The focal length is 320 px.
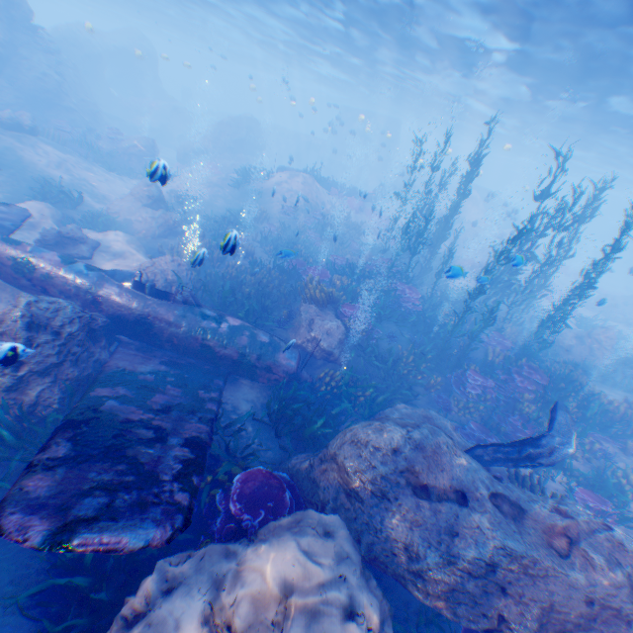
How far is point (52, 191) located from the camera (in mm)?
13898

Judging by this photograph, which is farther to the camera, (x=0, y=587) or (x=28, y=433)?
(x=28, y=433)

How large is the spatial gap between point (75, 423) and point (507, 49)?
23.5 metres

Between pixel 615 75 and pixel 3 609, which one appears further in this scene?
pixel 615 75

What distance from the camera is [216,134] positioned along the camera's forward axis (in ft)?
97.5

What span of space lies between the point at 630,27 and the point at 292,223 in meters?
16.7

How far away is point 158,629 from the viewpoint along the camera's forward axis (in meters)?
3.52

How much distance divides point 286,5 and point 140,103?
22.6 metres

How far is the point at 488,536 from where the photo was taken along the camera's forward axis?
5.19 metres

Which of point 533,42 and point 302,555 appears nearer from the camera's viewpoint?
point 302,555

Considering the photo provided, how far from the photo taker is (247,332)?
881 cm

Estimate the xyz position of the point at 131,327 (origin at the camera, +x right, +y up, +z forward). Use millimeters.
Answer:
(-4793, -294, 8180)

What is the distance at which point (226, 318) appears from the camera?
8820mm

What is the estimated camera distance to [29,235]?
11422mm

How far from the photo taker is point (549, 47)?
14.8 meters

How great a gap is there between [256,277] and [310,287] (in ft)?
12.8

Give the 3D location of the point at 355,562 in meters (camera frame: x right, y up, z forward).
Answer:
(0.50, -3.18, 4.09)

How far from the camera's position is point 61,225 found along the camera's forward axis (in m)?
12.8

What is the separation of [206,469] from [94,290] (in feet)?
17.4

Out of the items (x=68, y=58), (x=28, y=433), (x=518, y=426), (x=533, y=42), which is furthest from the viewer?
(x=68, y=58)

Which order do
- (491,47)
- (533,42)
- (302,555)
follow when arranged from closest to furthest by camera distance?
(302,555)
(533,42)
(491,47)

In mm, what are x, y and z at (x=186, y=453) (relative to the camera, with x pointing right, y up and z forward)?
(-1917, -2019, 4664)

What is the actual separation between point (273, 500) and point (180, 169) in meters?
31.9
